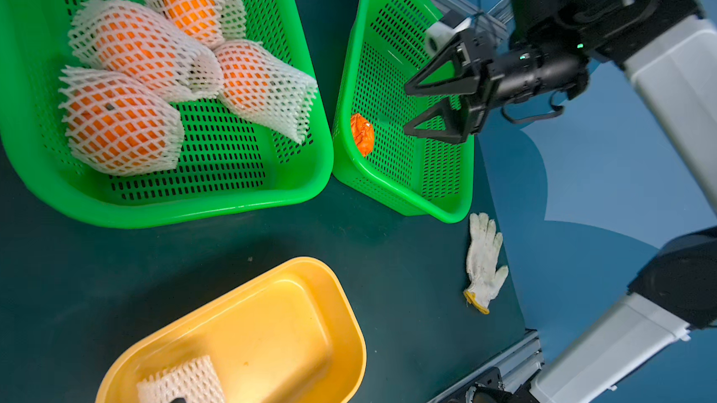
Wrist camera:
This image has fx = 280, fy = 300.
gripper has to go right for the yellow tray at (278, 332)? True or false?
False.

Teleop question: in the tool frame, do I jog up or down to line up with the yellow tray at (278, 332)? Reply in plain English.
To aim directly at the yellow tray at (278, 332), the end effector must shift, in its own frame, down.

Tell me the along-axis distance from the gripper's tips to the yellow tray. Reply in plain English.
To be level with the yellow tray, the gripper must still advance 199 mm.

